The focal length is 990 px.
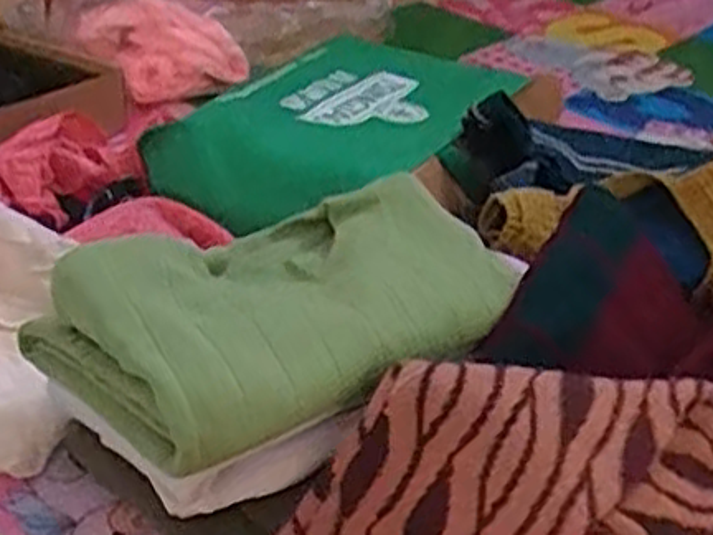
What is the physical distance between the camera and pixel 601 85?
1454mm

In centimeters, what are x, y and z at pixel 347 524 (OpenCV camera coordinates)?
(-0.6, 15.6, 60.3)

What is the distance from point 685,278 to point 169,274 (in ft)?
1.533

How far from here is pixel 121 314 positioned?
2.034ft

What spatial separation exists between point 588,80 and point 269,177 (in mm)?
646

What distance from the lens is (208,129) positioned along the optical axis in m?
1.071

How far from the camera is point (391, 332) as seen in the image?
64.4 centimetres

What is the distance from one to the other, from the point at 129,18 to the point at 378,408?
954mm

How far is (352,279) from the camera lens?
706 millimetres

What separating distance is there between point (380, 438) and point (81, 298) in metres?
0.218

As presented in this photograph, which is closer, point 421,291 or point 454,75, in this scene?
point 421,291

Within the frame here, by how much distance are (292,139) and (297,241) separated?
28.6 centimetres

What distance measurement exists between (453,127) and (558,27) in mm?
721

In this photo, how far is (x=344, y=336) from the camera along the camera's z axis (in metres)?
0.632

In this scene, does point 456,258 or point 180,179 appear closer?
point 456,258

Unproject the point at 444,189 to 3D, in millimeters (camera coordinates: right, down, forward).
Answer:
(90, -80, 1010)

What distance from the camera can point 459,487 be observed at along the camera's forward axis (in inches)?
23.43

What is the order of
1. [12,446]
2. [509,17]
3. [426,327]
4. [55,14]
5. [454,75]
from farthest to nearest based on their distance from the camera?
1. [509,17]
2. [55,14]
3. [454,75]
4. [12,446]
5. [426,327]

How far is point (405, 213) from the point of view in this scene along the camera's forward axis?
2.510ft

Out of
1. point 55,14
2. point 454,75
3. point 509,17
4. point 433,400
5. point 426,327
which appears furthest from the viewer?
point 509,17

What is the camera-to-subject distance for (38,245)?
2.803 feet

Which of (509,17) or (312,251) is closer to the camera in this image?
(312,251)

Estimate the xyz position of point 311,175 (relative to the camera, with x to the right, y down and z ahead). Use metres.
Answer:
(-0.048, -0.096, 1.037)
